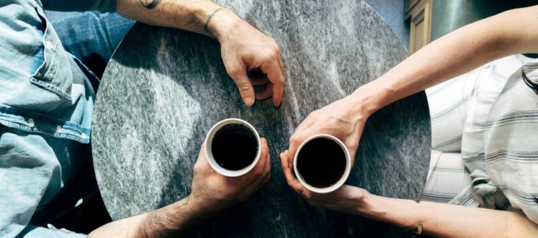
Operator: Guess how far the white ceramic cup near (341,178) is from the lens. A rough figure will do.
Robot: I'd say 55cm.
Operator: Can you measure the white ceramic cup near (341,178) to the spot at pixel (526,43)? A rough figure will do.
Robot: I get 42cm.
Operator: please estimate depth for the spot at pixel (58,79)
A rough figure will do.
Robot: About 68cm from the camera.
Operator: I'd like to know the distance between the spot at pixel (159,154) and the spot at pixel (212,35). A rough figure will do.
Robot: I'd say 23cm.
Operator: how far away is the spot at pixel (212,35) from the camera in this shot
A rough figure will do.
Robot: Looks like 68cm.
Operator: Distance of the spot at pixel (159,154) from the lens? A rough figure will do.
Robot: 67cm from the camera.
Operator: camera to the spot at pixel (526,43) distance pls
A rough figure will do.
Robot: It's 65cm away.
